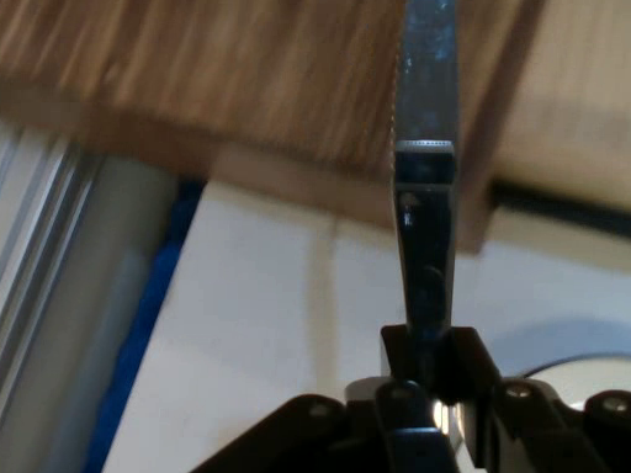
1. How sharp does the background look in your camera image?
The background looks soft and blurry.
2. Say the depth of the spot @ x=424, y=129. Use a full sentence.
The spot @ x=424, y=129 is at a depth of 15.0 cm.
3. does the spot at pixel x=489, y=319 sit closer to the lens than the spot at pixel x=396, y=420 does
Yes or no?
No.
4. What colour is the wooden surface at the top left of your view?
Brown
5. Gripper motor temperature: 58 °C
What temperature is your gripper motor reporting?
58 °C
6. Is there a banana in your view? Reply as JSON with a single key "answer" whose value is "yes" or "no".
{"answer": "no"}
